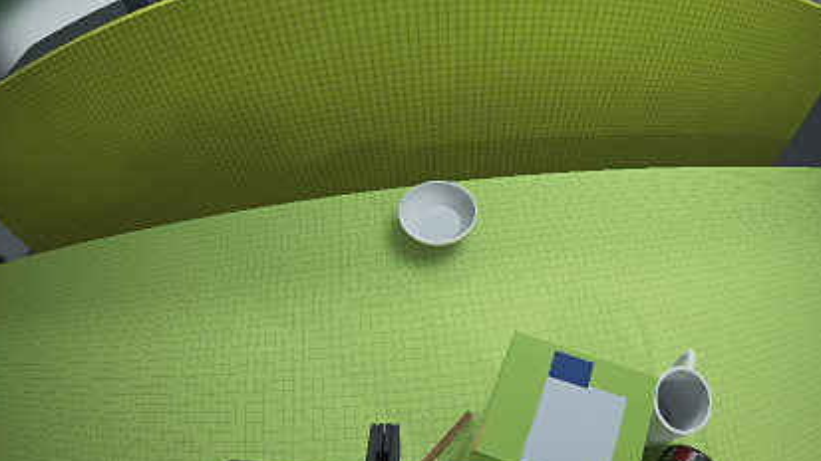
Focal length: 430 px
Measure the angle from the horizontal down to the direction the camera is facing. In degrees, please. 54
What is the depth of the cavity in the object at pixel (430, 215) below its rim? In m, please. 0.026
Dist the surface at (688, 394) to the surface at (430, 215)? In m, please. 0.370
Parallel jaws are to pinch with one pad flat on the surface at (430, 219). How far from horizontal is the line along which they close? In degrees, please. 89
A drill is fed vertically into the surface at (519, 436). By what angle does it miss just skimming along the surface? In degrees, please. 90
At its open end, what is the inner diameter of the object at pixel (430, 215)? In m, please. 0.090
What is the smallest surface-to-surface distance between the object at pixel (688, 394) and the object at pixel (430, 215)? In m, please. 0.260
